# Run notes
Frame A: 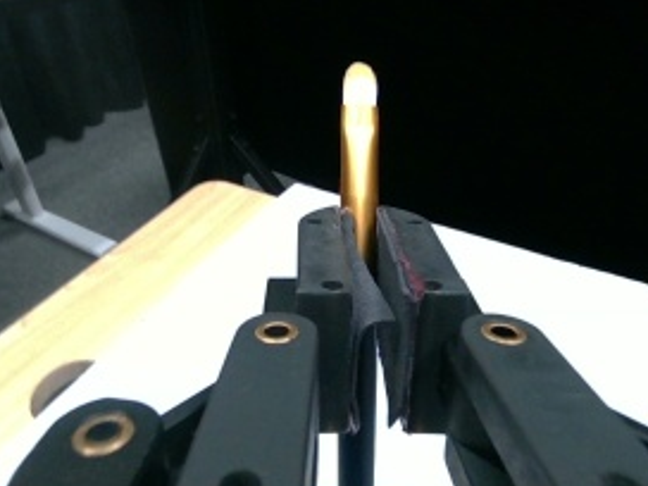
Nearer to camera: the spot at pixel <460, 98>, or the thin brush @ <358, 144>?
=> The thin brush @ <358, 144>.
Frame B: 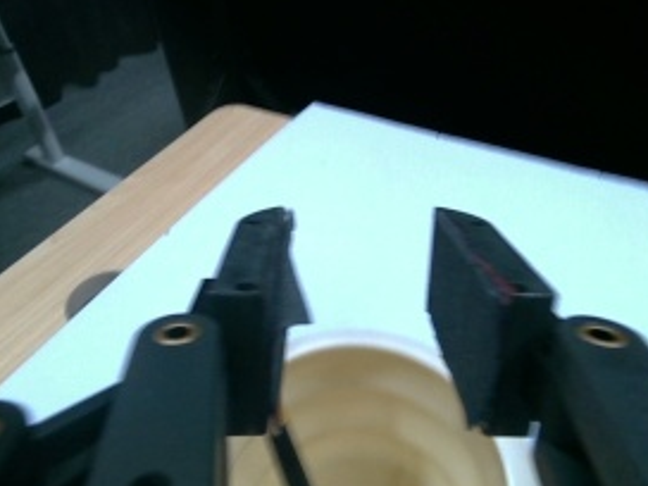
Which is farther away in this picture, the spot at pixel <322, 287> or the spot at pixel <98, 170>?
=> The spot at pixel <98, 170>.
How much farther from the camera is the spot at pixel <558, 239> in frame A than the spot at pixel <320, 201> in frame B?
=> 54.6 centimetres.
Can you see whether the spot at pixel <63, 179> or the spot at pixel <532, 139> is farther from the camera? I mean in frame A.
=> The spot at pixel <63, 179>.
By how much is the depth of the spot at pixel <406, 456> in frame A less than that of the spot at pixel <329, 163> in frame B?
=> 13.4 centimetres.
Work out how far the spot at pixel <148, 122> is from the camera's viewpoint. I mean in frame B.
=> 178.6 centimetres.
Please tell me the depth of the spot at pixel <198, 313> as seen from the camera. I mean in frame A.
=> 34.8 centimetres.
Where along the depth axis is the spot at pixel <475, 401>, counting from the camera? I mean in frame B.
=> 8.4 centimetres.
